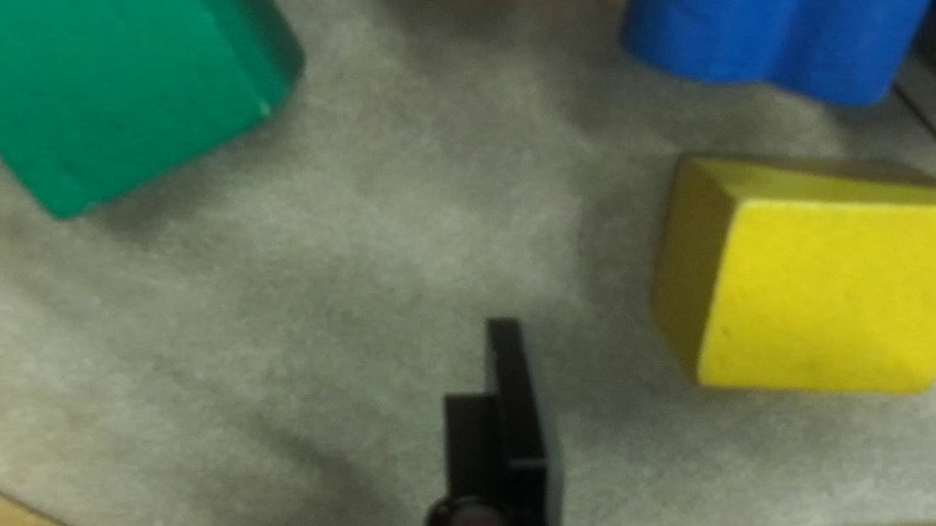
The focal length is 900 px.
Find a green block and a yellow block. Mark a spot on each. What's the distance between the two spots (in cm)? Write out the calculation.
Green block: pixel (89, 45), depth ≈ 12.0 cm
Yellow block: pixel (849, 288), depth ≈ 13.7 cm
Difference in the image plane ≈ 11.3 cm
Depth difference = 13.7 - 12.0 = 1.7 cm
Distance = sqrt(difference in the image plane^2 + depth difference^2) = sqrt(11.3^2 + 1.7^2) = 11.4 cm
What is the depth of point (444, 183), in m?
0.161
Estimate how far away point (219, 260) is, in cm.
17.1
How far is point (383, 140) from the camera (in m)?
0.157
